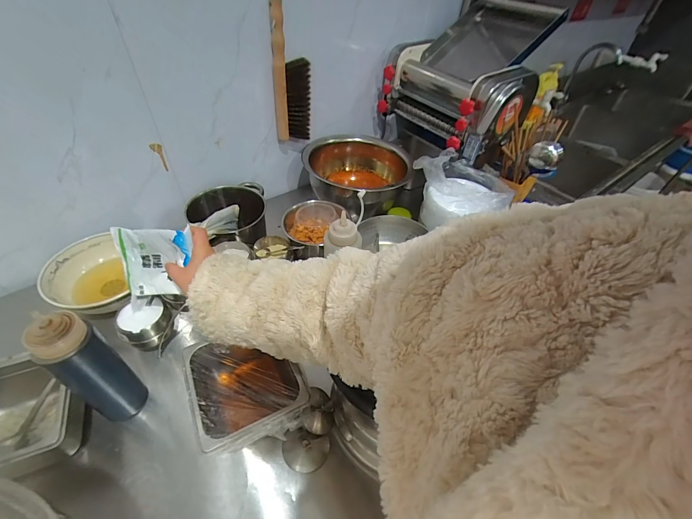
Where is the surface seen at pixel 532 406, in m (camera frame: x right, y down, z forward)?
(0.091, 0.072, 0.156)

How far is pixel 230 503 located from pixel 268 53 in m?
0.906

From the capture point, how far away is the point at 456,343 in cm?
19.1

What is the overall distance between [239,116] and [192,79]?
125mm

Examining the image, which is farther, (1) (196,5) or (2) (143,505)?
(1) (196,5)

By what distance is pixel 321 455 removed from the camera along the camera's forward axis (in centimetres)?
50.8

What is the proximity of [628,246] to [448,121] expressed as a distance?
2.732ft

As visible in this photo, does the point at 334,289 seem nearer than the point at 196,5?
Yes

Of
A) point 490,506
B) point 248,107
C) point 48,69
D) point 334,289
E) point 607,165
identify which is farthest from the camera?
point 607,165

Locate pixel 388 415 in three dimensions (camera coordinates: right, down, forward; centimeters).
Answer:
(3.0, 11.2, 23.0)

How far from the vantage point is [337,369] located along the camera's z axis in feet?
1.187

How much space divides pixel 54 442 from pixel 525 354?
1.866 ft

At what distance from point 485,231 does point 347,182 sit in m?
0.840

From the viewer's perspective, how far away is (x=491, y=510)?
0.336 ft

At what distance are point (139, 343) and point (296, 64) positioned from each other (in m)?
0.695

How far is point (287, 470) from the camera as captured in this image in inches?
19.77

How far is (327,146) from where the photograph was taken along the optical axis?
0.919 m

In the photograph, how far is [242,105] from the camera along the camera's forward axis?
2.632 ft

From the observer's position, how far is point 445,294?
0.200 m

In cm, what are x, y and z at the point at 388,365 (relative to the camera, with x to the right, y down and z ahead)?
(2.9, 7.2, 21.8)

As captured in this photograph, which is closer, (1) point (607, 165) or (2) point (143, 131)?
(2) point (143, 131)

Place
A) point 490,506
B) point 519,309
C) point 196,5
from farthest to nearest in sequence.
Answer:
point 196,5, point 519,309, point 490,506

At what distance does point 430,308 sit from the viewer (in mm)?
208
